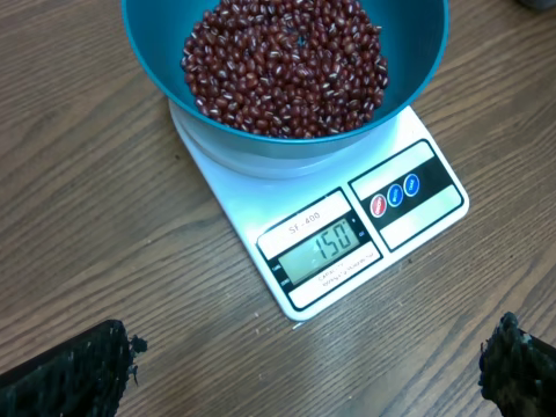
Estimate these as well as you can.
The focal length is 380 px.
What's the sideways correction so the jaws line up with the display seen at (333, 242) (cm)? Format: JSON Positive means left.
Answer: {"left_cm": -1.2}
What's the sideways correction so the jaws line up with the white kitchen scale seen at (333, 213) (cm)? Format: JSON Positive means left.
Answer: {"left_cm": -1.2}
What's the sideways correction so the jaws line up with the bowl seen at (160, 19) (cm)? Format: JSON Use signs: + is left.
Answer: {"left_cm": 8.7}
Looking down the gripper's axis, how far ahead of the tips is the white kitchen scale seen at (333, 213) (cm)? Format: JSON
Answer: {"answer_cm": 15.3}
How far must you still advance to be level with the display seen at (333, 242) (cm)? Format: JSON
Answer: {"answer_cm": 14.2}
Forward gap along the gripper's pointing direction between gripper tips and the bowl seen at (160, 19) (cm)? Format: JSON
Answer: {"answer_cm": 16.6}
